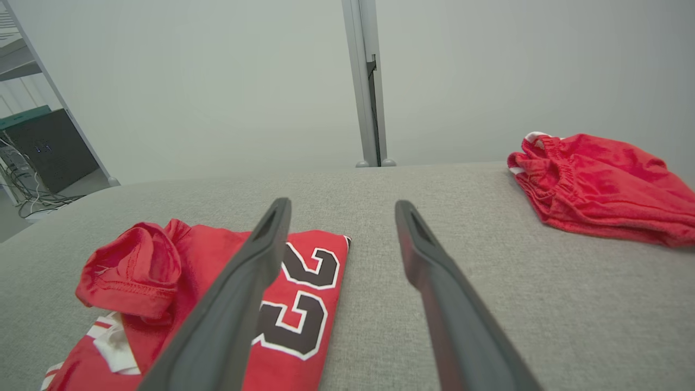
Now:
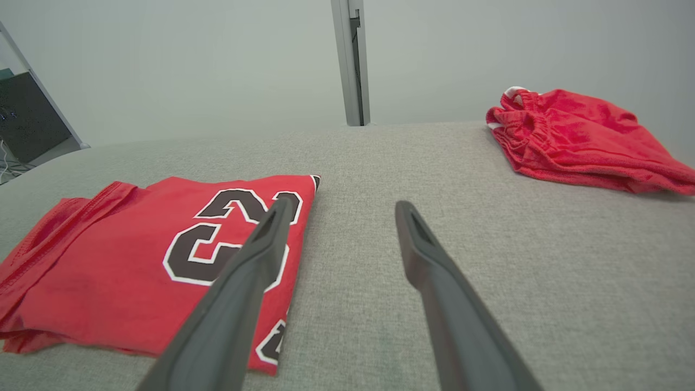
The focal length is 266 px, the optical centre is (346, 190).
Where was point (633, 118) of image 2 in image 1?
[662, 164]
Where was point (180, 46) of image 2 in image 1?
[207, 89]
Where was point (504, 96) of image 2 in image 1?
[525, 141]
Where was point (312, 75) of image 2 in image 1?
[330, 115]
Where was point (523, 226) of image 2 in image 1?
[556, 286]
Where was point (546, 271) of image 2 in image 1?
[584, 340]
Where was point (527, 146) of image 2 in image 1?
[554, 197]
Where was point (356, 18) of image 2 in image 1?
[372, 62]
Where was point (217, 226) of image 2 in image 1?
hidden
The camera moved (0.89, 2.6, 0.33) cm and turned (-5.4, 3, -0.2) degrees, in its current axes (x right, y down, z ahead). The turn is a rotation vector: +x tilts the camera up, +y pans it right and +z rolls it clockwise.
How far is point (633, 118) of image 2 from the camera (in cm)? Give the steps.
Match in image 1: (662, 164)
Lens distortion: too large to triangulate
Depth by eye: about 27.1 cm
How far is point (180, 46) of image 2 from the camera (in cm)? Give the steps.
Match in image 1: (207, 89)
Lens distortion: small
With the camera's turn undone = (207, 89) rotated by (5.4, -3, 0.2) degrees = (183, 55)
Disparity in y = 55 - 46 = 9 px, too small to triangulate
Depth by eye: about 66.6 cm
